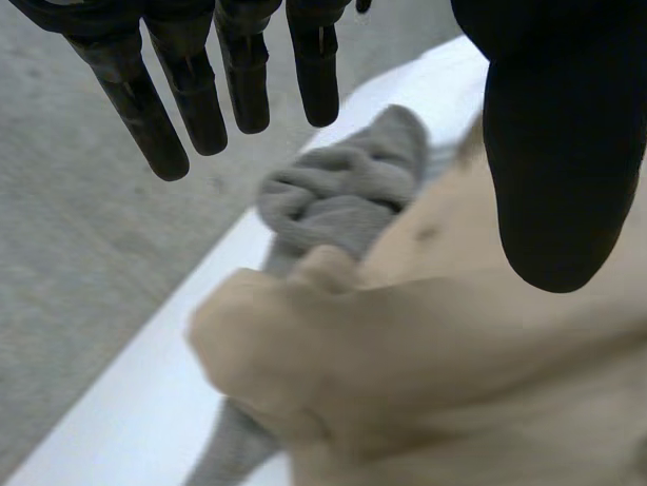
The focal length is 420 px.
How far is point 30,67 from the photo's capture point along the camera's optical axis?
556 millimetres

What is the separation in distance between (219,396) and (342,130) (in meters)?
0.54

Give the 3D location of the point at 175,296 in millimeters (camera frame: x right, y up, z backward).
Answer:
(-238, -86, -661)

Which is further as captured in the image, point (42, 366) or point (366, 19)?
point (366, 19)

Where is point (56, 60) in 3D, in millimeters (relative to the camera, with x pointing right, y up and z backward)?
(-374, 256, -575)

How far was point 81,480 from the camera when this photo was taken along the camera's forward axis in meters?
0.42

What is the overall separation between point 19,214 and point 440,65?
0.68m

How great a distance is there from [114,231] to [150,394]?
27.2 centimetres

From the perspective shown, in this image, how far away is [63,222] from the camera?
577mm

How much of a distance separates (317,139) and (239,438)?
24.95 inches

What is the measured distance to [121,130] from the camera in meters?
0.63

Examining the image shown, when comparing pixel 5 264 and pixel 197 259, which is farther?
pixel 197 259

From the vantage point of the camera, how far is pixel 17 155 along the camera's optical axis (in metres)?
0.54

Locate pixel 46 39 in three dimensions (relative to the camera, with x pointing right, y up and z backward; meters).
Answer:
(-0.382, 0.282, -0.569)

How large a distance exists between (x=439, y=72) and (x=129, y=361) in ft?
2.15

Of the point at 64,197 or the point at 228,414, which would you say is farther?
the point at 64,197

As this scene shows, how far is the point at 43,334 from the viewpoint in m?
0.56

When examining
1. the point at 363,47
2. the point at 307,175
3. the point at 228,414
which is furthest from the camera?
the point at 363,47

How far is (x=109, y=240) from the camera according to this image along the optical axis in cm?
61.4

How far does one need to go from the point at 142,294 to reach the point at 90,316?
0.259 feet

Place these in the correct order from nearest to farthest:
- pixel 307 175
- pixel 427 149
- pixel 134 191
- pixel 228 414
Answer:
pixel 228 414 < pixel 307 175 < pixel 427 149 < pixel 134 191

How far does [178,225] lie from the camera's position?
68.3cm

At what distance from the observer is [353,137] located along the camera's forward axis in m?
0.47
